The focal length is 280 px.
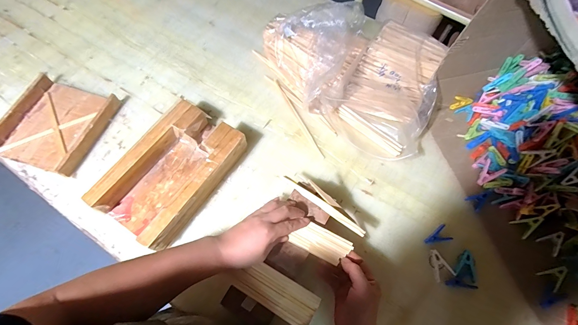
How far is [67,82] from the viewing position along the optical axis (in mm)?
692

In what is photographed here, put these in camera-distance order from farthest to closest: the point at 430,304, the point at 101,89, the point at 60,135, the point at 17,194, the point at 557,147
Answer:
the point at 17,194 → the point at 101,89 → the point at 60,135 → the point at 557,147 → the point at 430,304

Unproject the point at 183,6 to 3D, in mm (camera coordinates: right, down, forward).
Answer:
(-310, -457, 813)

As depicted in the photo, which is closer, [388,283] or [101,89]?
[388,283]

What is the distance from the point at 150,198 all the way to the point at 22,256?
54.69 inches

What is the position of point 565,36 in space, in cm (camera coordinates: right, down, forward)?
(35.2, -16.0, 35.3)

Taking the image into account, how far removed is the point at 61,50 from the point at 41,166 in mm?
341

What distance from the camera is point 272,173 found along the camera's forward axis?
599 millimetres

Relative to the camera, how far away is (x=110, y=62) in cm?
71.0

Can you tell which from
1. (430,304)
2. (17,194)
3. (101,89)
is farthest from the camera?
(17,194)

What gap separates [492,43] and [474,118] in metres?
0.172

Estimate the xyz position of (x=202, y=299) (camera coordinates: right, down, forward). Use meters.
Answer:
(-0.151, 0.238, 0.482)

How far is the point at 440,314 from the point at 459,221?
0.586ft

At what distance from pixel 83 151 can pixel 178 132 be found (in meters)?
0.214

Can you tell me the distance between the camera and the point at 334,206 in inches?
19.94

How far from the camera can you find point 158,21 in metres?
0.782

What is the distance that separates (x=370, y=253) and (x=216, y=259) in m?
0.298

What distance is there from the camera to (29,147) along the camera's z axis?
60.9cm

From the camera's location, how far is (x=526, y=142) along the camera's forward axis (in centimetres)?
59.3

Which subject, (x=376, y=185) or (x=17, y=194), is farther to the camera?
(x=17, y=194)

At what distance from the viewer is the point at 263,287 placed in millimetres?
435

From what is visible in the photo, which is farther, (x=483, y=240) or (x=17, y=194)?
(x=17, y=194)

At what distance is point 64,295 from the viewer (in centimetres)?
29.8
